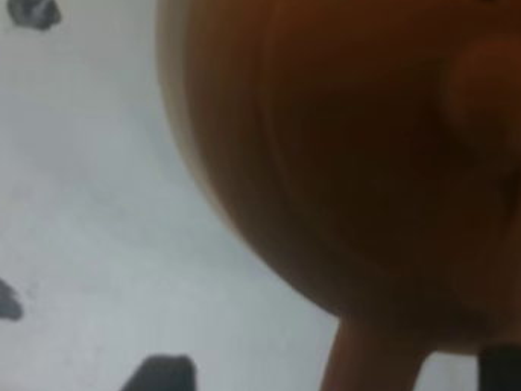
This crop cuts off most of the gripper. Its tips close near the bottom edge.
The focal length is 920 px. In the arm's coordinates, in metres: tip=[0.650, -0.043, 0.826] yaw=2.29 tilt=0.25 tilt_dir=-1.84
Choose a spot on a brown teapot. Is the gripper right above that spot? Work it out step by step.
Brown teapot: pixel (459, 81)
Going straight down, the gripper lands at: (320, 355)
Gap right in the picture ≈ 0.017 m
Gap up in the picture ≈ 0.041 m
Picture right, in the arm's axes = (cos(yaw), sin(yaw)) = (cos(2.29), sin(2.29)) = (-0.659, 0.752)
Picture up, in the arm's axes = (-sin(yaw), cos(yaw)) = (-0.752, -0.659)
Move = gap right × picture right + gap up × picture up = 0.017 × (-0.659, 0.752) + 0.041 × (-0.752, -0.659) = (-0.042, -0.014) m
New position = tip + move = (0.650, -0.043) + (-0.042, -0.014) = (0.608, -0.057) m
Length of the move = √((-0.042)² + (-0.014)²) = 0.044 m
Lined up (within 0.02 m)? 0.044 ≥ 0.02, so no
